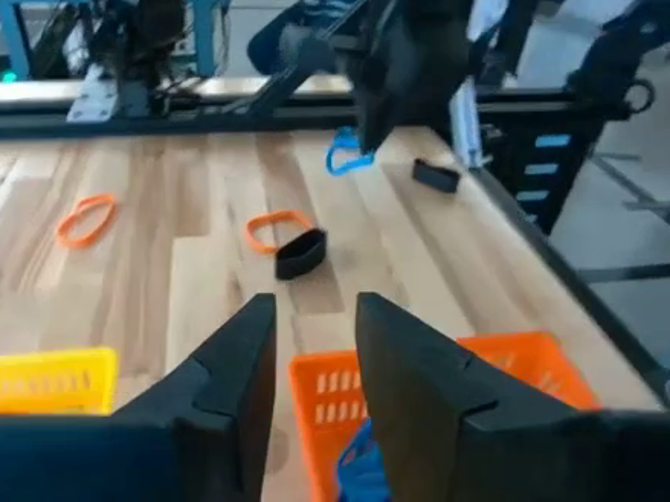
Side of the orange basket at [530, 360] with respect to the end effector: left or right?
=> right
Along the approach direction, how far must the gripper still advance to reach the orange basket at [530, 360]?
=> about 145mm
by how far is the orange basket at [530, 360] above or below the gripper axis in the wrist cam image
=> 112mm down
